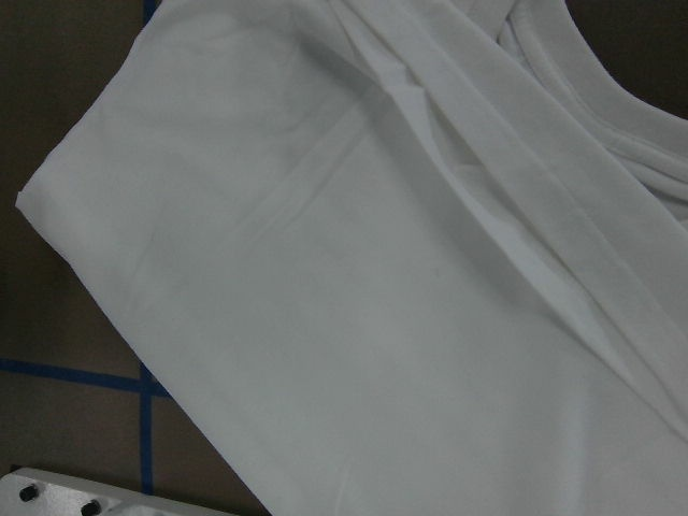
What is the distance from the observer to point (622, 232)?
259mm

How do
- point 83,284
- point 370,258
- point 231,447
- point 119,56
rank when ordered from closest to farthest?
point 370,258, point 231,447, point 119,56, point 83,284

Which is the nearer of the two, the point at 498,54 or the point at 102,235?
the point at 498,54

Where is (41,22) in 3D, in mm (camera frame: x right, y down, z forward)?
(-225, -174, 366)

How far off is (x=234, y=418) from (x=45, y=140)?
250mm

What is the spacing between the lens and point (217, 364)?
1.084ft

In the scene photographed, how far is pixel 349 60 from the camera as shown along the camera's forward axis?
294 mm

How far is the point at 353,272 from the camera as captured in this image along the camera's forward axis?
0.302 m

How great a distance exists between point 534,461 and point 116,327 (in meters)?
0.283

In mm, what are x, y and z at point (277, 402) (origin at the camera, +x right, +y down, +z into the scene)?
(-43, 94, 319)

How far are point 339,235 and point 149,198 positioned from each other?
139 mm

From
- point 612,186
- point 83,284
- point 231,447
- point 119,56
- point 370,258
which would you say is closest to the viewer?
point 612,186

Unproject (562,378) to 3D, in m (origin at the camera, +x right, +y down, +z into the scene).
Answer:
(0.119, 0.067, 0.271)

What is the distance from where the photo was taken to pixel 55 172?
0.354 metres

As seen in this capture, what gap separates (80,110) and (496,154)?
11.55 inches

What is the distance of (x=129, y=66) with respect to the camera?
1.110ft

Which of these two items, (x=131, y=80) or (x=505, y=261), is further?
(x=131, y=80)

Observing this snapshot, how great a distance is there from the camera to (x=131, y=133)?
0.341 meters

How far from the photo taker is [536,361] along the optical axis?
275 millimetres

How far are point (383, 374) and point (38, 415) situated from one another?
289mm

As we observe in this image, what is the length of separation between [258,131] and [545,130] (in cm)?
17.0

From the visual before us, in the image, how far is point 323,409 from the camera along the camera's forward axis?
0.311 meters

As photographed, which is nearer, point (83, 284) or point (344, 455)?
point (344, 455)
